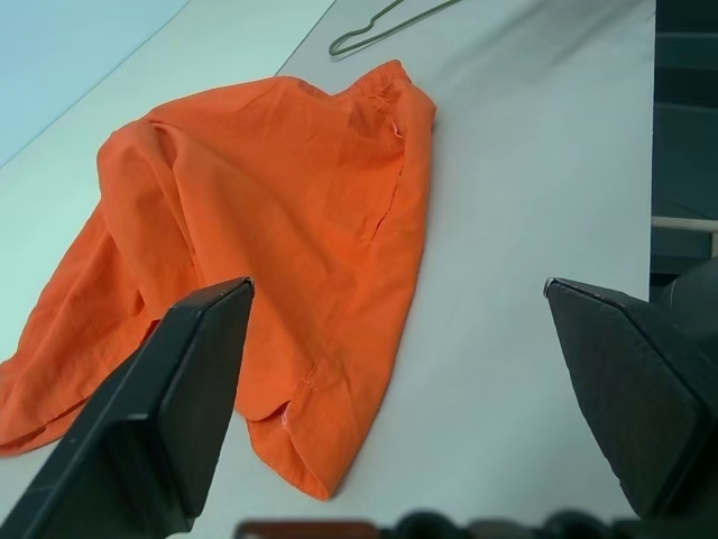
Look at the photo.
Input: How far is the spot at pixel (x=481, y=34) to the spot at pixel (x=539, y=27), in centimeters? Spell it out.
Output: five centimetres
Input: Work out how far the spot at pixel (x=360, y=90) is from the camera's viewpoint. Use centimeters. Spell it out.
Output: thirty-eight centimetres
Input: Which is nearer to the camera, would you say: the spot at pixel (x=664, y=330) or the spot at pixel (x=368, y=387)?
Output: the spot at pixel (x=664, y=330)
